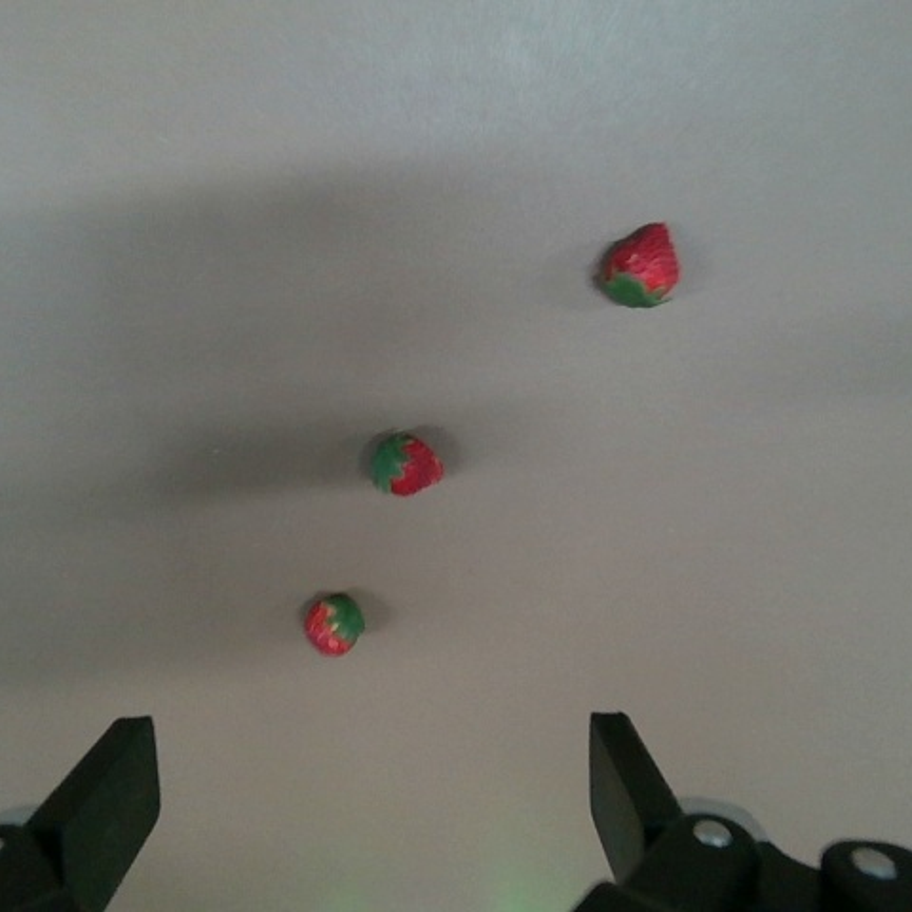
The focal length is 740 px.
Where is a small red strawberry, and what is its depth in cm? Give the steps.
Pixel: (639, 266)
Opposite edges: (601, 290), (676, 252)
Span in the image = √((676 − 601)² + (290 − 252)²) = 84 px
Physical span ≈ 3.6 cm
Depth = focal length × physical span / span in the image = 740 × 3.6 / 84 = 31.7 cm
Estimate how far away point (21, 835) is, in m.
0.108
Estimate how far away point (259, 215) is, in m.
0.331
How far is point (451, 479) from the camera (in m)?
0.388
